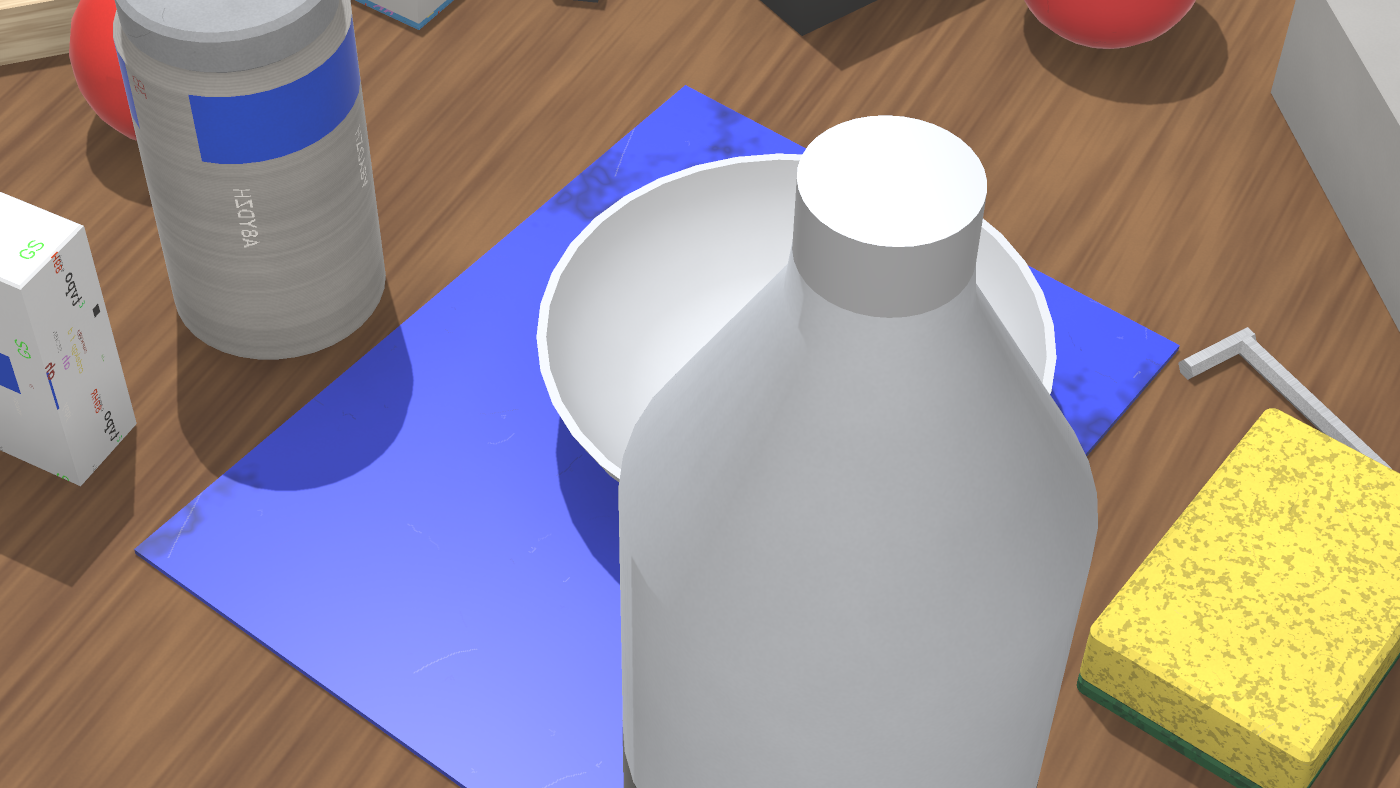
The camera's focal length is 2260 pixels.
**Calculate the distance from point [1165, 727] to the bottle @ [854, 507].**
about 11.9 inches

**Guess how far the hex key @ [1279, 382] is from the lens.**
about 29.1 inches

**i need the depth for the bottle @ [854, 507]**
about 14.7 inches

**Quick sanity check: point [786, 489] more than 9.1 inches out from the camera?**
yes

